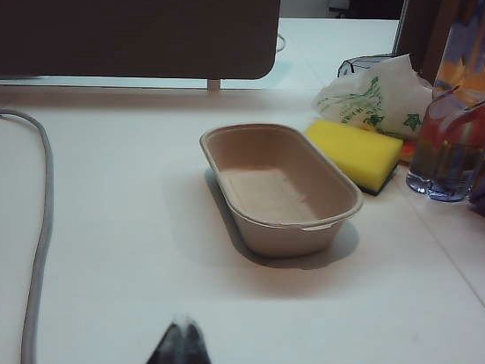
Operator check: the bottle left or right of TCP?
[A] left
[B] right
[B]
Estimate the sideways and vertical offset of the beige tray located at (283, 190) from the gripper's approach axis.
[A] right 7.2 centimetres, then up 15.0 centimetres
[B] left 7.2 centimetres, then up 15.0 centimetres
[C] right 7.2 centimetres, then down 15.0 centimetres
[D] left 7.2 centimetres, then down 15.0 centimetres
[C]
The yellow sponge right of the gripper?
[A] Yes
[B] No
[A]
